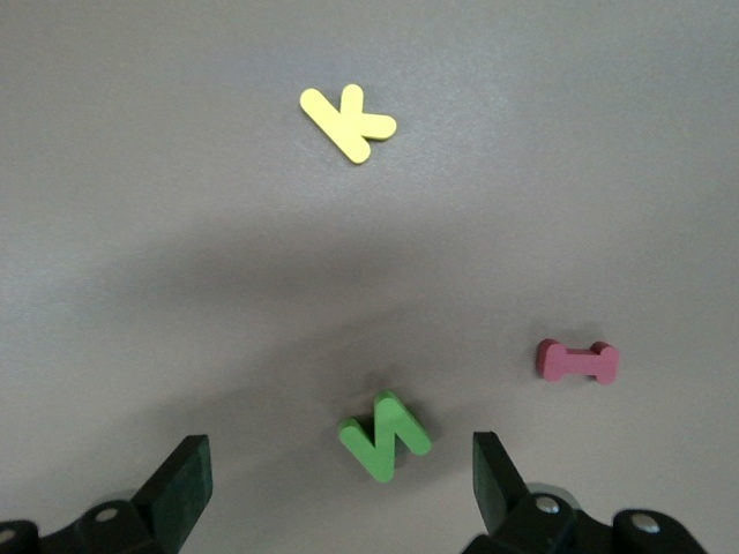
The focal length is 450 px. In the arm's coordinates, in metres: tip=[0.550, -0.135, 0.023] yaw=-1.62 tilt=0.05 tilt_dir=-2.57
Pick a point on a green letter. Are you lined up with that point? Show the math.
Green letter: at (386, 435)
Spot straight below the gripper: (344, 406)
Error right in the picture ≈ 0.018 m
Error up in the picture ≈ -0.010 m
Picture right, in the arm's axes = (cos(yaw), sin(yaw)) = (cos(-1.62), sin(-1.62)) = (-0.049, -0.999)
Picture up, in the arm's axes = (-sin(yaw), cos(yaw)) = (0.999, -0.049)
Move = error right · picture right + error up · picture up = 0.018 · (-0.049, -0.999) + (-0.010) · (0.999, -0.049) = (-0.011, -0.017) m
Target = tip + move = (0.550, -0.135) + (-0.011, -0.017) = (0.539, -0.152) m
Distance to move = √((-0.011)² + (-0.017)²) = 0.02025 m
Lined up (within 0.02 m)? 0.02025 ≥ 0.02, so no
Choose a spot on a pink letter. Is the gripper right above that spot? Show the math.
Pink letter: at (576, 362)
Spot straight below the gripper: (344, 406)
Error right in the picture ≈ 0.098 m
Error up in the picture ≈ 0.020 m
Picture right, in the arm's axes = (cos(yaw), sin(yaw)) = (cos(-1.62), sin(-1.62)) = (-0.049, -0.999)
Picture up, in the arm's axes = (-sin(yaw), cos(yaw)) = (0.999, -0.049)
Move = error right · picture right + error up · picture up = 0.098 · (-0.049, -0.999) + 0.020 · (0.999, -0.049) = (0.015, -0.099) m
Target = tip + move = (0.550, -0.135) + (0.015, -0.099) = (0.565, -0.234) m
Distance to move = √(0.015² + (-0.099)²) = 0.100 m
Lined up (within 0.02 m)? 0.100 ≥ 0.02, so no
